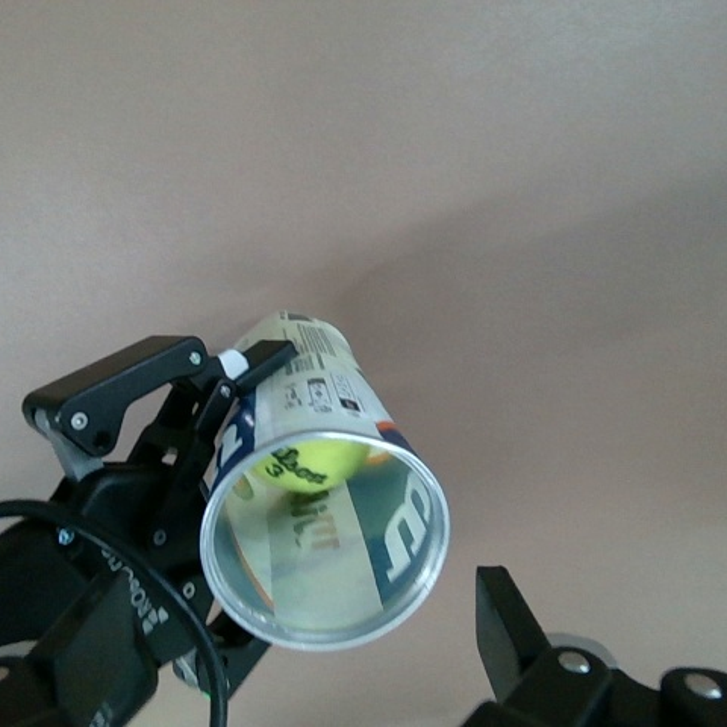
gripper-frame offset to the tennis ball at column 314, row 465? Reply in plain English.
The tennis ball at column 314, row 465 is 0 millimetres to the right, 14 millimetres up and 63 millimetres forward.
Along the gripper's forward direction, how far do the fingertips have left to the can at column 317, row 571? Reply in plain English.
31 millimetres more.
